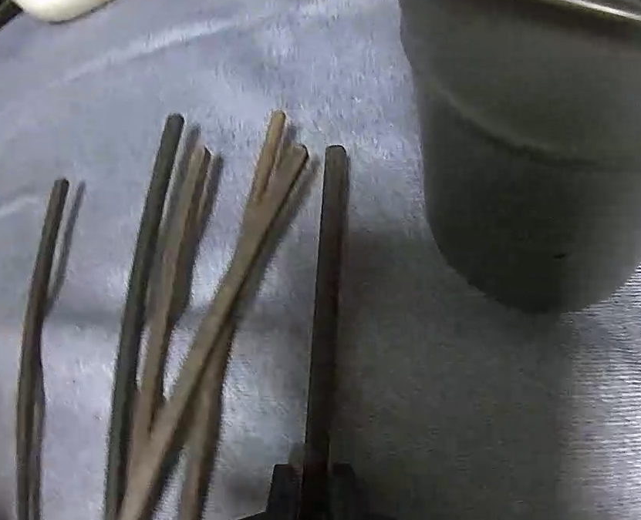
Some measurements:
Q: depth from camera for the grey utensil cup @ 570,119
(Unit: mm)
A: Approximately 64 mm.
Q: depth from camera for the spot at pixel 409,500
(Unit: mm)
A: Approximately 111 mm.
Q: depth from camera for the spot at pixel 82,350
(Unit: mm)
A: Approximately 160 mm.
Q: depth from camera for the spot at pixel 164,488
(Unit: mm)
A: Approximately 128 mm.
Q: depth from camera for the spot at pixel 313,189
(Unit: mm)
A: Approximately 167 mm.
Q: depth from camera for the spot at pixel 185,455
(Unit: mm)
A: Approximately 131 mm.
